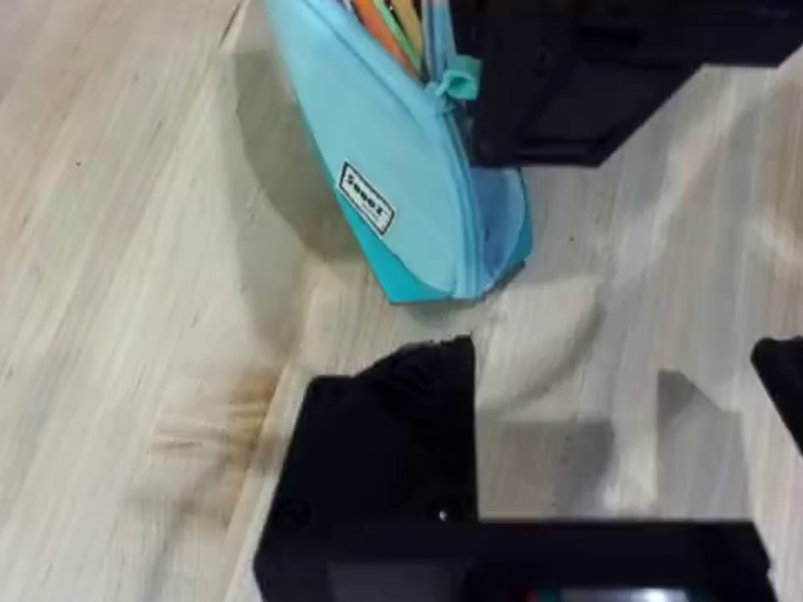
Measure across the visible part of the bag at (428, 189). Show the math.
Real size ≈ 11.2 cm
Edges: (368, 33), (471, 298)
Size in pixels = √((471 - 368)² + (298 - 33)²) = 284 px
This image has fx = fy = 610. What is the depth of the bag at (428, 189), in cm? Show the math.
Distance from the camera = focal length × real size / size in pixels = 610 × 11.2 / 284 = 24.1 cm
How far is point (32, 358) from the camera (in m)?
0.280
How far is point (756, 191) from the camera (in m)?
0.331
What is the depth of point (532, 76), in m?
0.135
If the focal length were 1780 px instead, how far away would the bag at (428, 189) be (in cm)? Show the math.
Distance from the camera = focal length × real size / size in pixels = 1780 × 11.2 / 284 = 70.2 cm
